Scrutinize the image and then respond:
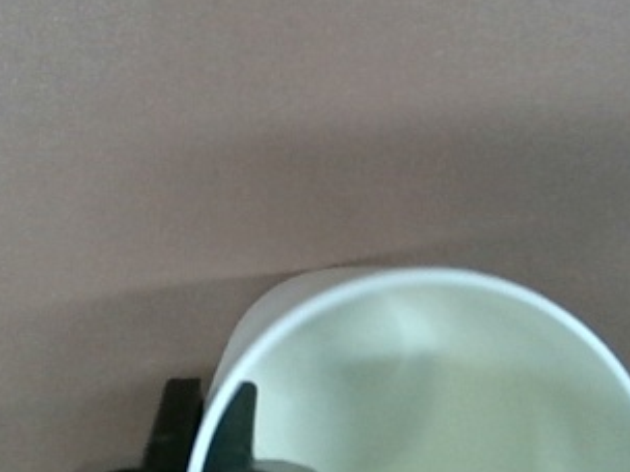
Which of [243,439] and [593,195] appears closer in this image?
[243,439]

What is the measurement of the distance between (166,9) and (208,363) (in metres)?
0.088

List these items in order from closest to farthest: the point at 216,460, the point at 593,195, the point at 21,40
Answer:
1. the point at 216,460
2. the point at 21,40
3. the point at 593,195

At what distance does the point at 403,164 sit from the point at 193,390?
77mm

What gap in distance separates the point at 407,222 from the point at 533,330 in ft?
0.140

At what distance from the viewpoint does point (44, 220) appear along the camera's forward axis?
192mm

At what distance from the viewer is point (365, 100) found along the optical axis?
0.197 metres

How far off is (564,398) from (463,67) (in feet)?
0.264

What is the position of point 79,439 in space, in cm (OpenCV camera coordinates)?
(-5.9, 5.1, 20.2)

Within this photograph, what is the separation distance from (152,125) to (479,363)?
0.098 meters

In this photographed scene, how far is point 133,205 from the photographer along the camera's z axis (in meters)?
0.194

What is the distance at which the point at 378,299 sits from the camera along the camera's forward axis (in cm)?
20.5

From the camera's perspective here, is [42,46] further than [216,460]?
Yes

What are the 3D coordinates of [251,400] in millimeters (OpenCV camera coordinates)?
(-12, 31, 155)

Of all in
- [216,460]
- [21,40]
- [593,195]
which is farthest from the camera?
[593,195]

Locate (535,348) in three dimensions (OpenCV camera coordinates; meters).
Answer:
(0.047, 0.024, 0.180)

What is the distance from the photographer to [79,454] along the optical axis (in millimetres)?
202

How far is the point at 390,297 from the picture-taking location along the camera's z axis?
0.669ft

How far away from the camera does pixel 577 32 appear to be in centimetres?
20.1

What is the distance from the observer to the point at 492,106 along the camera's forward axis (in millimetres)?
201

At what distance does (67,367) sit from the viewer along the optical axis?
0.650 ft

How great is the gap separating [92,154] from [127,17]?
34 millimetres
